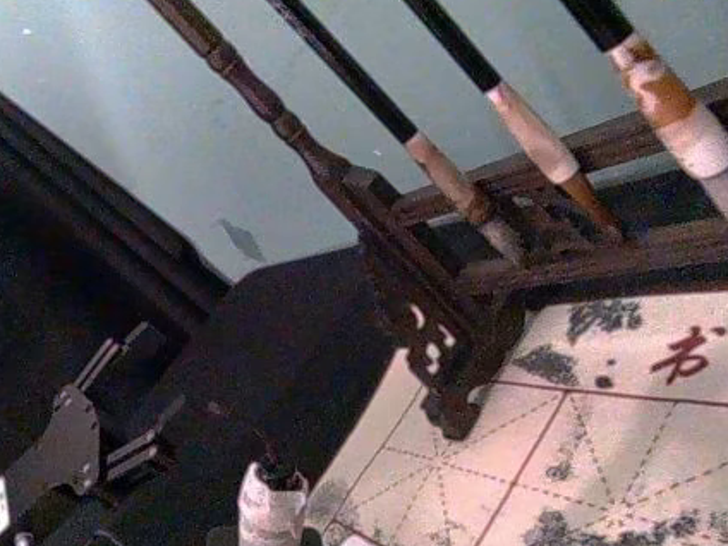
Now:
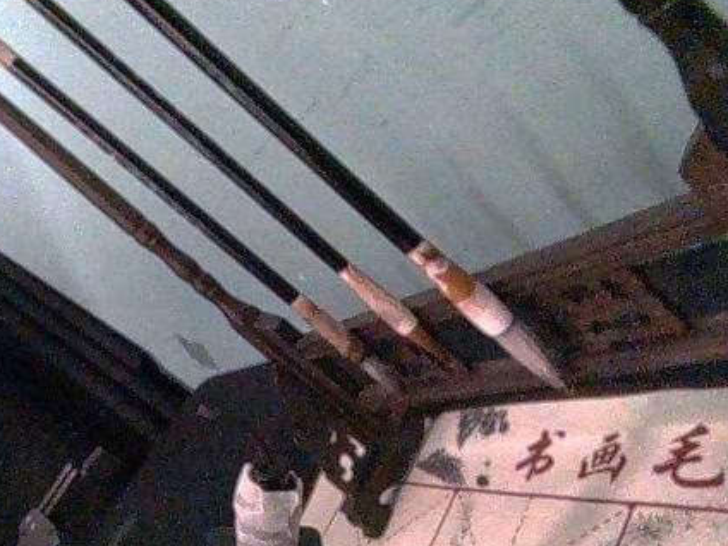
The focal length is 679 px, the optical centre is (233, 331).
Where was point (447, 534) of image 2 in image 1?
[554, 440]
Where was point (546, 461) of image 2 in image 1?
[697, 361]
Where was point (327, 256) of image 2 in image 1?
[473, 69]
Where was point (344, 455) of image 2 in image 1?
[431, 344]
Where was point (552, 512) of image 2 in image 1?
[705, 421]
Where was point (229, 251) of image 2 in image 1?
[335, 67]
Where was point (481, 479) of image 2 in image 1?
[602, 381]
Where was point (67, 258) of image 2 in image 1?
[108, 127]
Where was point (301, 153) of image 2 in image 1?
out of view
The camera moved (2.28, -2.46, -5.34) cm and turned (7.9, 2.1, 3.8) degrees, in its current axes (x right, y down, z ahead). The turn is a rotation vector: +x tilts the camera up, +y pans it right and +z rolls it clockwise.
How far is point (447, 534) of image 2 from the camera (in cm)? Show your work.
In image 1: (554, 440)
Lens distortion: small
With the camera's turn undone = (554, 440) rotated by (-7.9, -2.1, -3.8) degrees = (543, 515)
Disparity in x = 543 − 447 = 96 px
Pixels from centre = 543 − 233 = 310 px
Depth = (focal length × move right − pixels from centre × move ahead) ÷ disparity = (679 × 2.28 − 310 × (-5.34)) ÷ 96 = (1548.12 − (-1655.4)) ÷ 96 = 3203.52 ÷ 96 = 33.4 cm
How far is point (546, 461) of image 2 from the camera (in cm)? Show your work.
In image 1: (697, 361)
Lens distortion: small
With the camera's turn undone = (697, 361) rotated by (-7.9, -2.1, -3.8) degrees = (671, 424)
Disparity in x = 671 − 546 = 125 px
Pixels from centre = 671 − 233 = 438 px
Depth = (focal length × move right − pixels from centre × move ahead) ÷ disparity = (679 × 2.28 − 438 × (-5.34)) ÷ 125 = (1548.12 − (-2338.92)) ÷ 125 = 3887.04 ÷ 125 = 31.1 cm
